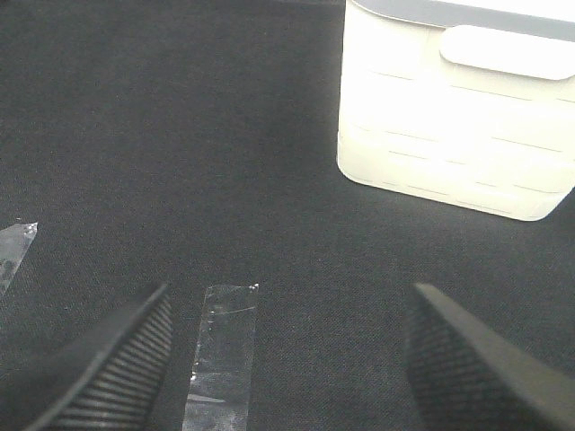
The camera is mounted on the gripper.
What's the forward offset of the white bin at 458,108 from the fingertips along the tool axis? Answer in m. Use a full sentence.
Ignoring sideways offset, the white bin at 458,108 is ahead of the fingertips along the approach axis by 0.241 m.
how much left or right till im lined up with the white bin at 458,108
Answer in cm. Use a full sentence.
The side offset from the fingertips to the white bin at 458,108 works out to 13.4 cm to the right.
